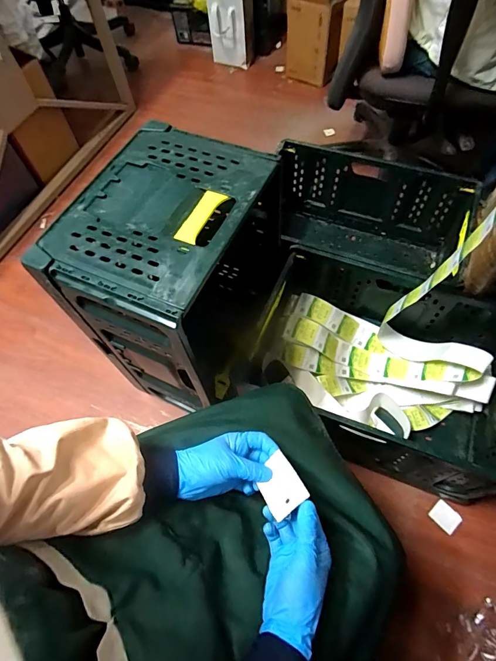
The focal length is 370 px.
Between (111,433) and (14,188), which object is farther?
(14,188)

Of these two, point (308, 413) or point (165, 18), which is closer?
point (308, 413)

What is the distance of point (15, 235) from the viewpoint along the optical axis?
1.41 m

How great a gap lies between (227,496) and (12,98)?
1410 mm

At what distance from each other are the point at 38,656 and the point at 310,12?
1.94 meters

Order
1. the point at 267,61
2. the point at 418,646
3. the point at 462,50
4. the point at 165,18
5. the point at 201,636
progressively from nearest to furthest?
the point at 201,636 < the point at 418,646 < the point at 462,50 < the point at 267,61 < the point at 165,18

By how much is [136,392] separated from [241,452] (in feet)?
2.28

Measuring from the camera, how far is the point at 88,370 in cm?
115.0

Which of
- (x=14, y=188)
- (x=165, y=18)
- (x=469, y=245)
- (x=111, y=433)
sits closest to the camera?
(x=111, y=433)

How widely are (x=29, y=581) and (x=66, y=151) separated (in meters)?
1.63

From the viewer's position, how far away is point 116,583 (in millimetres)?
357

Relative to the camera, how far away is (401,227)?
123.5cm

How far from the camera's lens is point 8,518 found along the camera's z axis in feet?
1.15

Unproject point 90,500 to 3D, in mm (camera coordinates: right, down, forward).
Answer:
(-166, 180, 396)

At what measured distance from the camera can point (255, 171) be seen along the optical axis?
2.165 feet

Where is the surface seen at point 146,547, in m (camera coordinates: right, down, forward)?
(-0.112, 0.238, 0.412)

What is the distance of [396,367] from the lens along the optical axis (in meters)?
1.01

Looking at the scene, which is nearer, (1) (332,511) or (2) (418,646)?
(1) (332,511)

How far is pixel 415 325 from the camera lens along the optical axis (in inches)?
39.60

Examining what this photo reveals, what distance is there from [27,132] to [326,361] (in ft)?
4.28

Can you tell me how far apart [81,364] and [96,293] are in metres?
0.67

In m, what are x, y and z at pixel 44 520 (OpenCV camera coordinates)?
(-0.199, 0.187, 0.368)

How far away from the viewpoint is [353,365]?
3.364 ft
